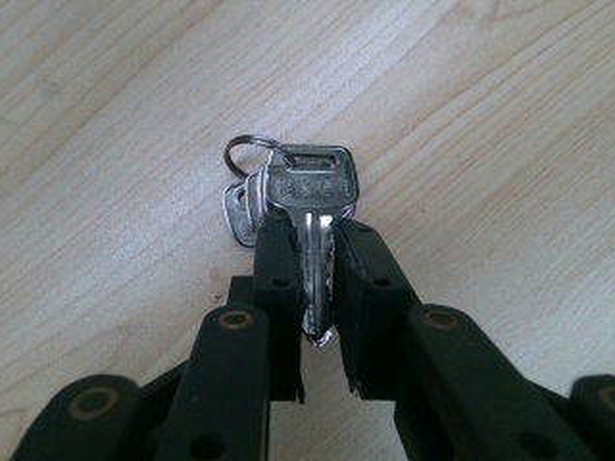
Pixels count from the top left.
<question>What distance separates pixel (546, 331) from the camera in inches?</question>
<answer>5.0</answer>
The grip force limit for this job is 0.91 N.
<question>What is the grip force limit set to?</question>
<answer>0.91 N</answer>
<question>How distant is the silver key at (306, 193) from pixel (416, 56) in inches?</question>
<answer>2.4</answer>
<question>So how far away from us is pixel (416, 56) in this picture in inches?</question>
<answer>5.0</answer>
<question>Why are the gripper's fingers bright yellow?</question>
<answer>They aren't yellow; they're black.</answer>
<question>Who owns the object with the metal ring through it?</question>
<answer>The photo can't tell me that.</answer>
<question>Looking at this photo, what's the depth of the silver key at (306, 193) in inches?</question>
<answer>3.8</answer>
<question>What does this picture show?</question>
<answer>A gripper's two dark fingers are positioned around a bunch of metal keys on a ring, lying on a pale wood-grain surface.</answer>
